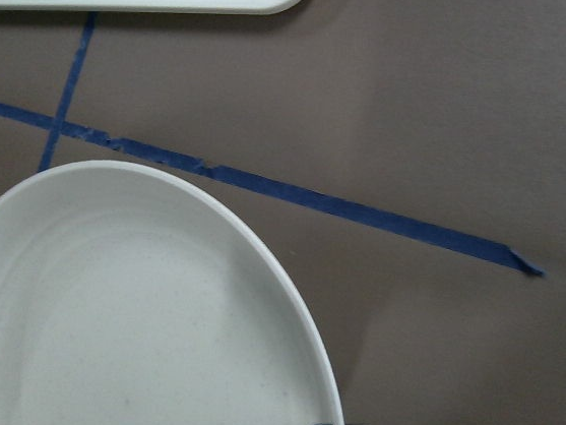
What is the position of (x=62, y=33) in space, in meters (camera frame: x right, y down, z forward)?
(-0.163, -0.133, 0.349)

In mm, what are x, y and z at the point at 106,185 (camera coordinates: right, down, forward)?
(-73, -11, 196)

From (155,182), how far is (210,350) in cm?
7.0

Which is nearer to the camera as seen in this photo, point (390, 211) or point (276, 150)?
point (390, 211)

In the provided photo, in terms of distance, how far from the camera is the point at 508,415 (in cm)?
21.5

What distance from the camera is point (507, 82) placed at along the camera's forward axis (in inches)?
9.07

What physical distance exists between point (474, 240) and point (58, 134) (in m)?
0.285

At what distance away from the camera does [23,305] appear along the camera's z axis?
22.5cm

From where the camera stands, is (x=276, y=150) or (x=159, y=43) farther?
(x=159, y=43)

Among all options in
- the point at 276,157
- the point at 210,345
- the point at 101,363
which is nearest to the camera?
the point at 210,345

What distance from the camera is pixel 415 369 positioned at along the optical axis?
232 millimetres

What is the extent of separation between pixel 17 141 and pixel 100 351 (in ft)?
0.704

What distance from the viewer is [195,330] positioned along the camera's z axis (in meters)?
0.193

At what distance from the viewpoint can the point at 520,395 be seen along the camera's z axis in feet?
0.701

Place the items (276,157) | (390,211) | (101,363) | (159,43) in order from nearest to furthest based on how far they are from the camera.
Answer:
(101,363) → (390,211) → (276,157) → (159,43)

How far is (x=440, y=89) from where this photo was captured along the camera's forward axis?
242 millimetres

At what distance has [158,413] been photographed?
198 mm

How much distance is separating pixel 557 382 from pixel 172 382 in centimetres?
16.9

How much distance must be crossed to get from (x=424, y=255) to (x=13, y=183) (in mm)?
293

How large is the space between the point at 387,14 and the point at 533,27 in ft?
0.248

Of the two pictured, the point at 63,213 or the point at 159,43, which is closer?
the point at 63,213

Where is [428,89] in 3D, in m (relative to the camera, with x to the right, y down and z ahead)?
(0.077, -0.065, 0.245)

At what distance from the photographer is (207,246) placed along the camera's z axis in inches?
7.56
